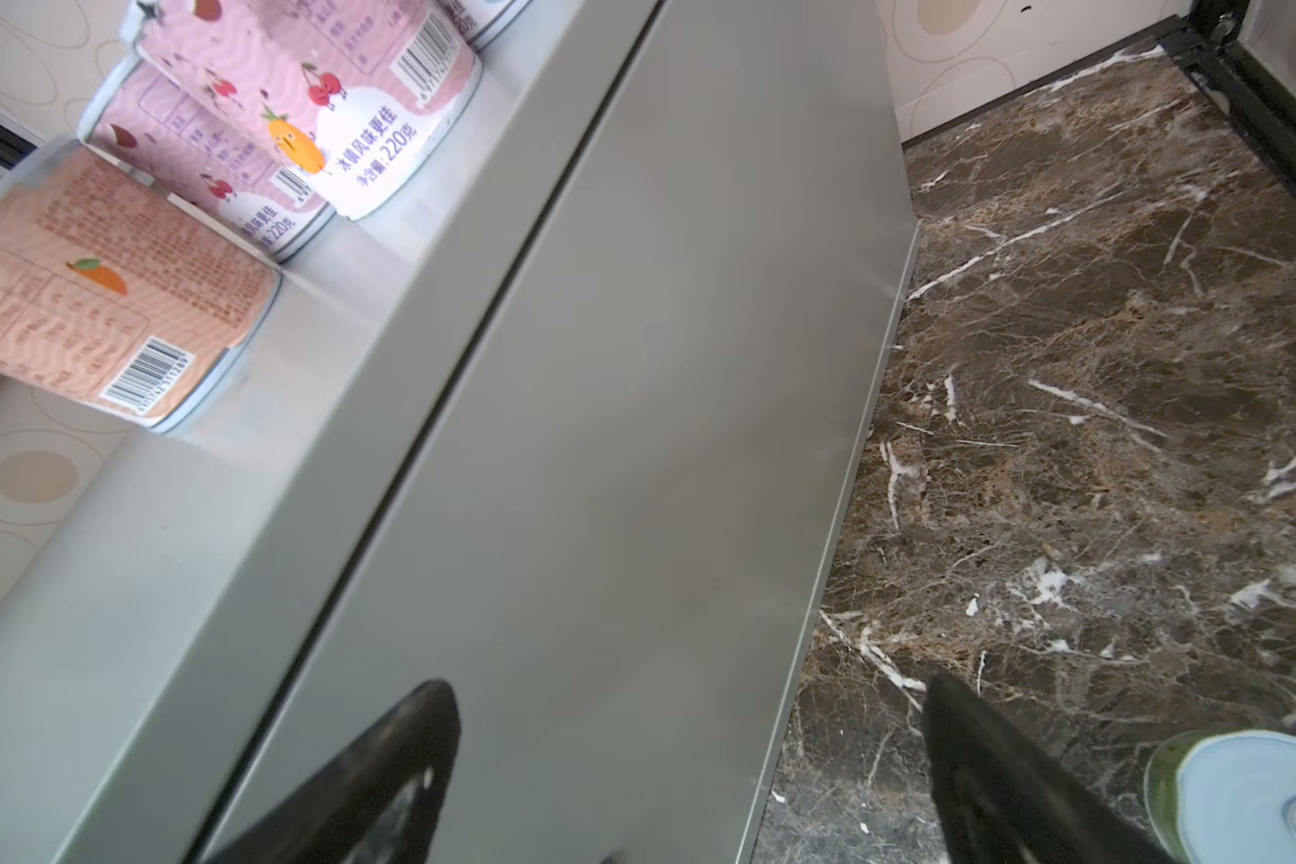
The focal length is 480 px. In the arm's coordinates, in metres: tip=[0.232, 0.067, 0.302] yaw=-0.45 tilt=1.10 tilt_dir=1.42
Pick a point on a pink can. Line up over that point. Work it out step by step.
Pink can: at (345, 82)
Spot straight below the gripper: (915, 732)
Error right in the picture: about -0.066 m
Error up in the picture: about 0.147 m
Picture right, in the arm's axes = (cos(yaw), sin(yaw)) = (cos(-0.45), sin(-0.45)) = (0.900, -0.435)
Picture up, in the arm's axes = (-sin(yaw), cos(yaw)) = (0.435, 0.900)
Move = error right * picture right + error up * picture up = -0.066 * (0.900, -0.435) + 0.147 * (0.435, 0.900) = (0.005, 0.161) m
Goal = tip + move = (0.232, 0.067) + (0.005, 0.161) = (0.237, 0.228) m
Distance to move = sqrt(0.005^2 + 0.161^2) = 0.161 m
Lined up to begin with (within 0.02 m)? 0.161 >= 0.02, so no
